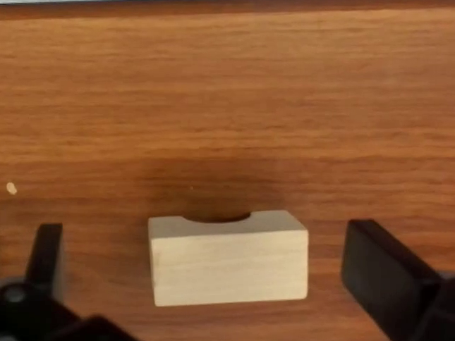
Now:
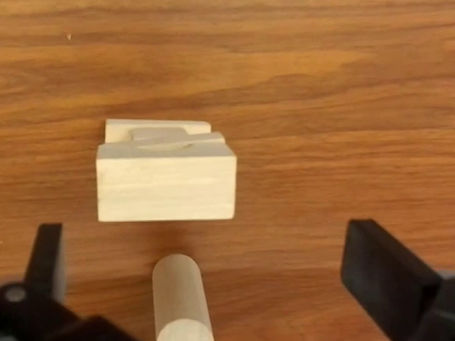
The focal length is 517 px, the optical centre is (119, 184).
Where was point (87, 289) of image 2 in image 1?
out of view
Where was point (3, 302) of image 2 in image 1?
on the gripper
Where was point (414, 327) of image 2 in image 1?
on the gripper
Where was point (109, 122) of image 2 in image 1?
out of view
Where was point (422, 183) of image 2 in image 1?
out of view
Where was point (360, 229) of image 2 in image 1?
on the gripper
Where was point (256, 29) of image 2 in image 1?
out of view
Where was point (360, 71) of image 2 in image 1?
out of view
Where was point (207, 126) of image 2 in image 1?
out of view
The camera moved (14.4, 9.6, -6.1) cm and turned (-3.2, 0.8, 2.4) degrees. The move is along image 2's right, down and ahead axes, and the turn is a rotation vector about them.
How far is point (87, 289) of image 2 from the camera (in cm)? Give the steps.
Match in image 1: out of view, so can't triangulate
Depth ≈ 34.5 cm
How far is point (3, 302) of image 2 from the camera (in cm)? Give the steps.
Match in image 1: it moves with the camera, so can't triangulate
Depth ≈ 11.0 cm
